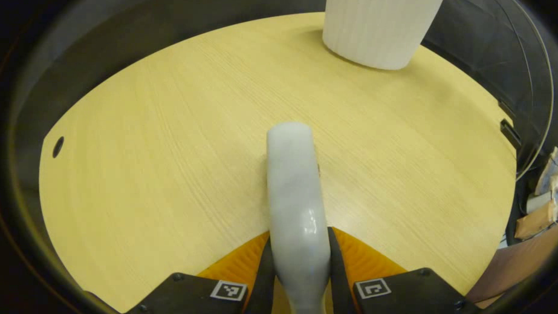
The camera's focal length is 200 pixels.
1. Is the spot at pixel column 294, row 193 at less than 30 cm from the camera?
yes
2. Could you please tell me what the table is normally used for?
Putting things on
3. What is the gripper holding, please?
A long, smooth, whitish-grey object
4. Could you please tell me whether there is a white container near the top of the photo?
Yes, there is a white container near the top.
